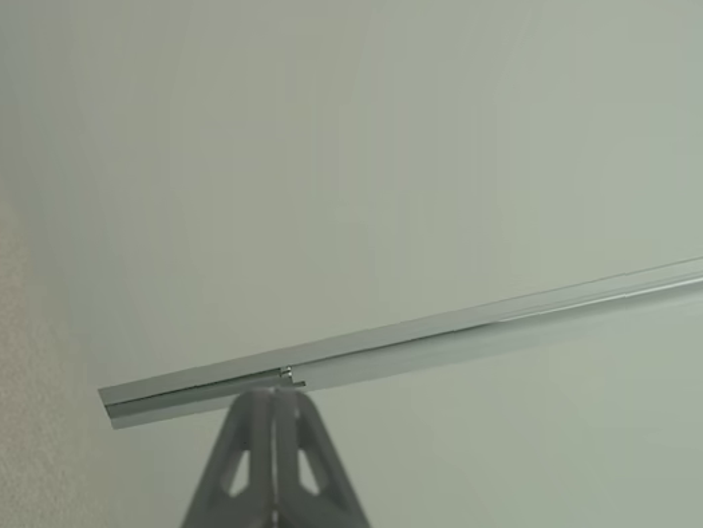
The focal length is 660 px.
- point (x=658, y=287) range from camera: 832 millimetres.
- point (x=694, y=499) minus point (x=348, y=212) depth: 250 millimetres.
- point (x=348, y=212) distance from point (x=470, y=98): 166 millimetres.
